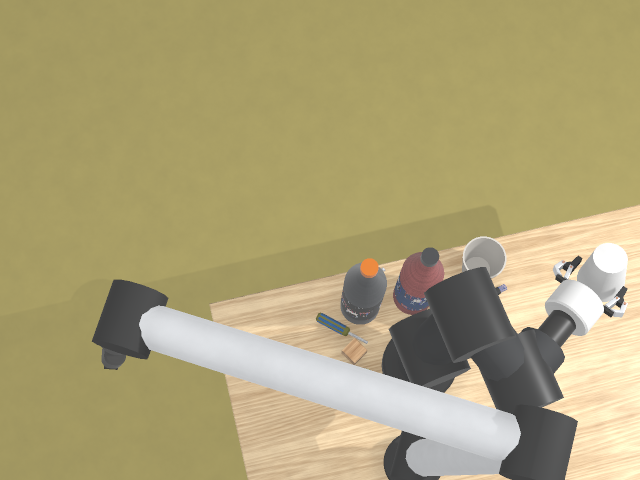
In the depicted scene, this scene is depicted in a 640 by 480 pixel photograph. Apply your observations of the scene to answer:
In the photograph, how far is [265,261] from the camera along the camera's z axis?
2954 millimetres

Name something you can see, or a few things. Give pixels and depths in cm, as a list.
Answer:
- block (354,351): 207.2 cm
- bottle (417,280): 192.5 cm

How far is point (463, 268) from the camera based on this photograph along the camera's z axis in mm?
2099

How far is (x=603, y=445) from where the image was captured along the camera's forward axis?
6.783 ft

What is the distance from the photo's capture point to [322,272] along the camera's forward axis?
2.949 m

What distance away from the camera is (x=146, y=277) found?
2.936 metres

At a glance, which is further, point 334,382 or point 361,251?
point 361,251

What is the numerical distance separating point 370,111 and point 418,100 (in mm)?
139

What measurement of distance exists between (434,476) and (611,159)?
4.712ft

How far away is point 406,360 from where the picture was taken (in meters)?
1.893

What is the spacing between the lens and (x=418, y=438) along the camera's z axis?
1.915 m

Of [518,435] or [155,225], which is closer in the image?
[518,435]

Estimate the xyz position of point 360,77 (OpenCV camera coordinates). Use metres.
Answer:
(0.114, -0.456, 3.103)

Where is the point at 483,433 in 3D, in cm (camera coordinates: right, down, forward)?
(20.8, 24.7, 140.8)

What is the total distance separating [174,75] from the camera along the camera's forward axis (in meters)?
3.094

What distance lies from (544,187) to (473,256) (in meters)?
0.943

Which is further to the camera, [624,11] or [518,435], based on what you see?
[624,11]

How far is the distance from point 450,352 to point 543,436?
0.328 metres
